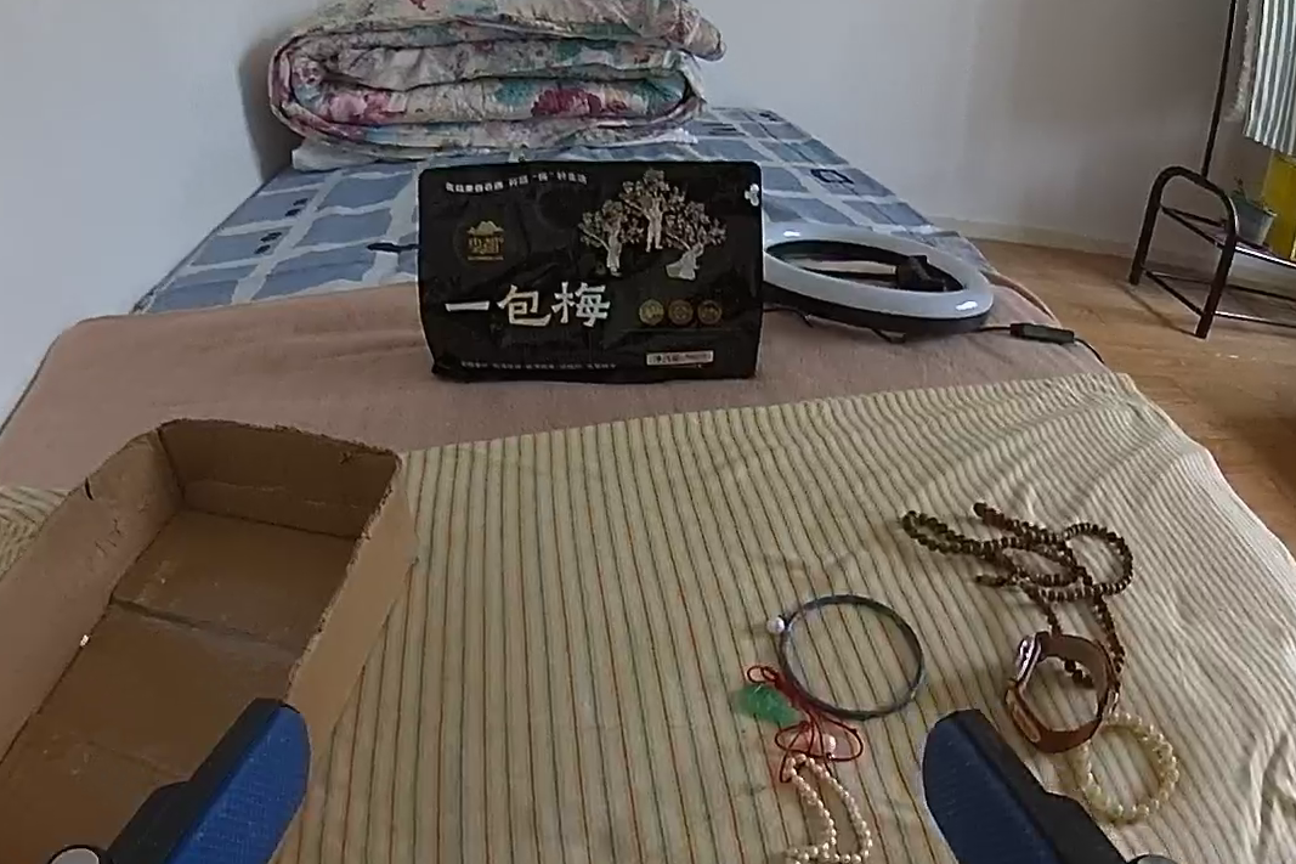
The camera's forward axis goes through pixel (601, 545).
Report the vector from the camera to the red-strap watch as three numbers in centimeters, with axes x right, y down, z forward. (22.0, 9.4, 30.6)
